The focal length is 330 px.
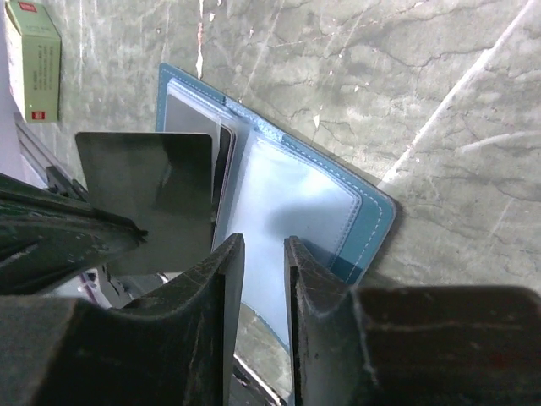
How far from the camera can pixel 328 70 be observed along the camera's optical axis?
0.12m

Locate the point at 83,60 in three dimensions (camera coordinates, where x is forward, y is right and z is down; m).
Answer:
(0.294, -0.173, -0.125)

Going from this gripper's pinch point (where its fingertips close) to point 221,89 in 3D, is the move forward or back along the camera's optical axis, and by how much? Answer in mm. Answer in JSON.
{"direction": "forward", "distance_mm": 21}

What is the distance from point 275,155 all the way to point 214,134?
37mm

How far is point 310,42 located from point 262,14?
0.097 ft

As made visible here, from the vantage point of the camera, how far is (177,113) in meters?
0.18

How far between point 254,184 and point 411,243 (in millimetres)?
75

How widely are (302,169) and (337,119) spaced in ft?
0.08

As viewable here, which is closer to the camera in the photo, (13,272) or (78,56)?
(13,272)

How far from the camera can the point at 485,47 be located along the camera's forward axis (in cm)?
8.9

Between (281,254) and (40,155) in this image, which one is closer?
(281,254)

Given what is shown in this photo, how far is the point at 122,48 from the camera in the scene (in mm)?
236

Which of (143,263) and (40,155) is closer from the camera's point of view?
(143,263)

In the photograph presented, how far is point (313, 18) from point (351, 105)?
36 mm

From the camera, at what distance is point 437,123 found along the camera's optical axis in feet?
0.34

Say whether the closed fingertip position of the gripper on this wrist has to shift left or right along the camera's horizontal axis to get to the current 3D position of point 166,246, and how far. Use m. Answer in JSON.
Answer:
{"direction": "left", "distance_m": 0.058}

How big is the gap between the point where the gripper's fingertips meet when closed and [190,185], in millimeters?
50

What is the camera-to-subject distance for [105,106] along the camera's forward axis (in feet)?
0.93

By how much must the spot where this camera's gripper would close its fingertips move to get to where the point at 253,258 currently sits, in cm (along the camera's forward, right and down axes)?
(2.6, -0.9, 1.4)

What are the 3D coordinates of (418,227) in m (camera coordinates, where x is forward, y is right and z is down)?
(0.114, 0.049, 0.009)

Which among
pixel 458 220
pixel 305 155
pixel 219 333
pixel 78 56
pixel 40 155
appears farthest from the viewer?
pixel 40 155

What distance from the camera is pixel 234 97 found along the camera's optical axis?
0.17m

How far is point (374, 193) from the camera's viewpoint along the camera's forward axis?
119mm

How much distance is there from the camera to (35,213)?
13.9 centimetres

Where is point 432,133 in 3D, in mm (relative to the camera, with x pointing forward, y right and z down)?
(104, 49, -21)

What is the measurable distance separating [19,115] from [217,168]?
57.5 centimetres

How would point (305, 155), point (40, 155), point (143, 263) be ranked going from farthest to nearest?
point (40, 155) > point (143, 263) > point (305, 155)
